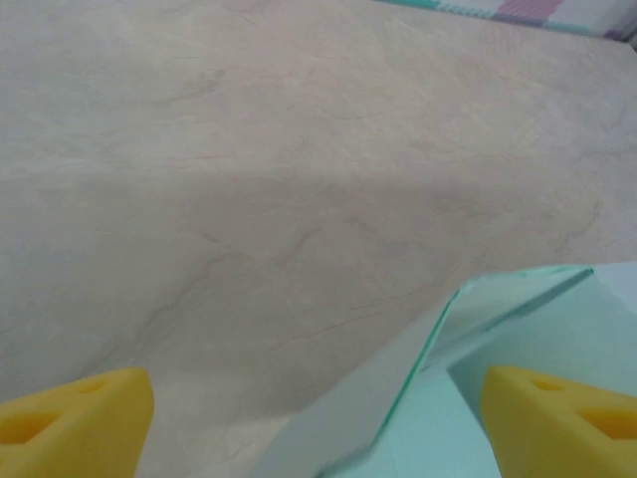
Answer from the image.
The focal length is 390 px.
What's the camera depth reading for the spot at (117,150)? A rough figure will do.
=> 238 millimetres
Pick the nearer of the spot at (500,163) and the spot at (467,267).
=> the spot at (467,267)
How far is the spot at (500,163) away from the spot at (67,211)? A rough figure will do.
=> 329 millimetres
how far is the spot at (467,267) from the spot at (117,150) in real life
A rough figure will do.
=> 244 millimetres
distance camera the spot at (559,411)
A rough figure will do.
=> 67 millimetres
